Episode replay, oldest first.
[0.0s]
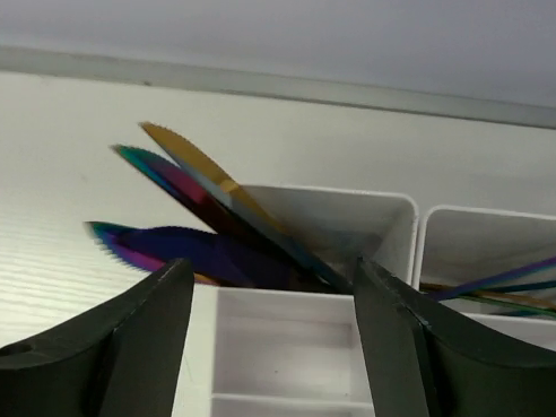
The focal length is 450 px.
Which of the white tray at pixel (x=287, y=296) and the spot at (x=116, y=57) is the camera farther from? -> the spot at (x=116, y=57)
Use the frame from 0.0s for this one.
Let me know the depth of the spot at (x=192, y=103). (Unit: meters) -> 0.377 m
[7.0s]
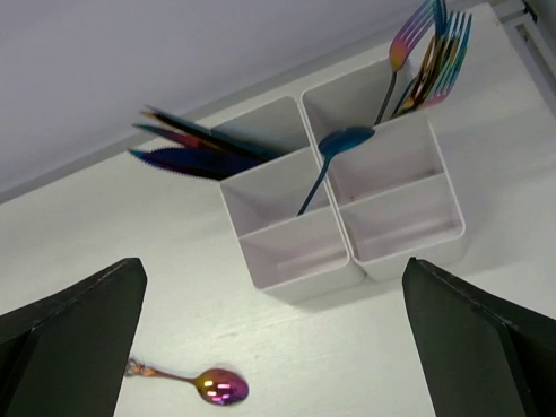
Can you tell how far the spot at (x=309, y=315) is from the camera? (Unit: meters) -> 0.450 m
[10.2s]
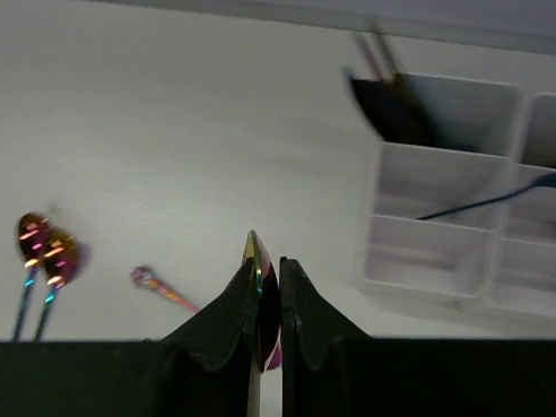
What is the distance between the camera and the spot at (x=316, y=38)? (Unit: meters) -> 0.490 m
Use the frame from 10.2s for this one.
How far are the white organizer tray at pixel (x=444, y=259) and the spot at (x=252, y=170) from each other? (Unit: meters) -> 0.202 m
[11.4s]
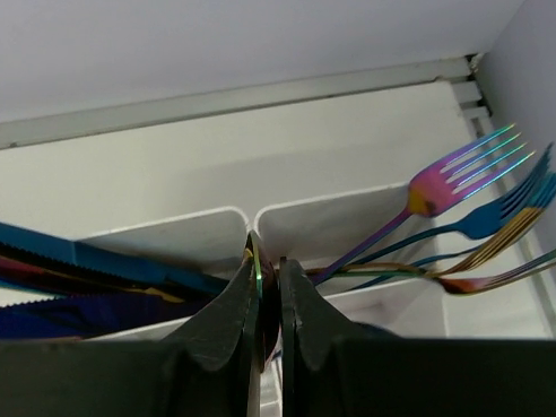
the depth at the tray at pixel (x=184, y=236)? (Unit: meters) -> 0.244 m
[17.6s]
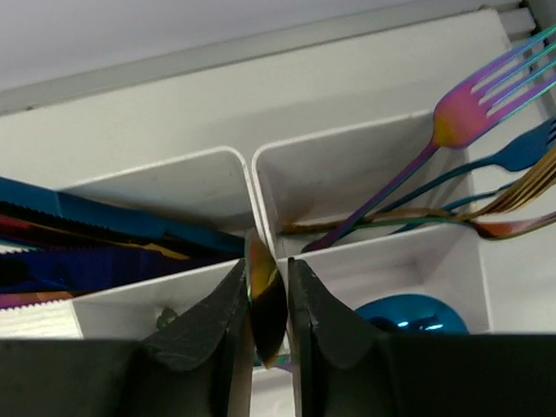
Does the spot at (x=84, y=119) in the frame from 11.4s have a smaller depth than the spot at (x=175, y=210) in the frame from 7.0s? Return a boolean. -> true
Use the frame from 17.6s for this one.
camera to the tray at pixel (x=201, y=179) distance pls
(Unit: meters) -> 0.218 m
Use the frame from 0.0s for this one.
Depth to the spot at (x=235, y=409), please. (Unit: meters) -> 0.298 m
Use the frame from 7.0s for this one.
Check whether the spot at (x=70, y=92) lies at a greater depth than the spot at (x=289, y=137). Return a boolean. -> true
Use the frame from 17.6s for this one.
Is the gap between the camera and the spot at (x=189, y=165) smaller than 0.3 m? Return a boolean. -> true
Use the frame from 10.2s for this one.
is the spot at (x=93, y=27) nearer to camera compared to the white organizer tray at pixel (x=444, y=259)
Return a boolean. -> false
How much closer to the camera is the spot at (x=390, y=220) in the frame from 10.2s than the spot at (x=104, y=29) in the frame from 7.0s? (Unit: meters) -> 0.162 m
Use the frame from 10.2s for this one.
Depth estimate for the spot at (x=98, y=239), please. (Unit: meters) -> 0.437 m
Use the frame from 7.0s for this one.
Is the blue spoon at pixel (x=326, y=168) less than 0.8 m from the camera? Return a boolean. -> true
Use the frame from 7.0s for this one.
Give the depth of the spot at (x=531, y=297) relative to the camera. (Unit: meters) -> 0.383 m
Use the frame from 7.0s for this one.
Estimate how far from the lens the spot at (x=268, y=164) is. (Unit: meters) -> 0.400 m
